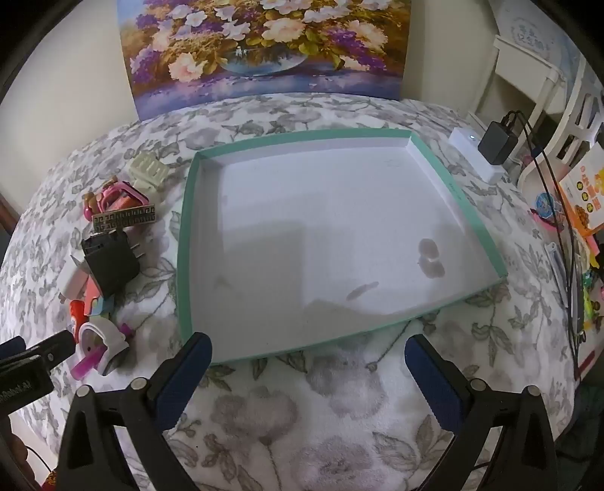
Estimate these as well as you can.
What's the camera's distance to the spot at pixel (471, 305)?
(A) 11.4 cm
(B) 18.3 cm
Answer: B
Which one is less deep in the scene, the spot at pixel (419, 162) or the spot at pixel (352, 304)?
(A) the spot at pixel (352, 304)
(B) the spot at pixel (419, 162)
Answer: A
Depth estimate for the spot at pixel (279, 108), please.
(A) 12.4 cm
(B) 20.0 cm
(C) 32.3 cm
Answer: C
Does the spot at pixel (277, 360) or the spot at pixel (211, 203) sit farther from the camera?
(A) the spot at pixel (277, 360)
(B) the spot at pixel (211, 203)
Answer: B
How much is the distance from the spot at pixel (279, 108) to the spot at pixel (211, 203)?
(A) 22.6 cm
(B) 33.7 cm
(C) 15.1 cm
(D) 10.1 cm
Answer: A
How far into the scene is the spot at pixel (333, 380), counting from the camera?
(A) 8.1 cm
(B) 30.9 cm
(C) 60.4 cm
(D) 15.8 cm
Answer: D
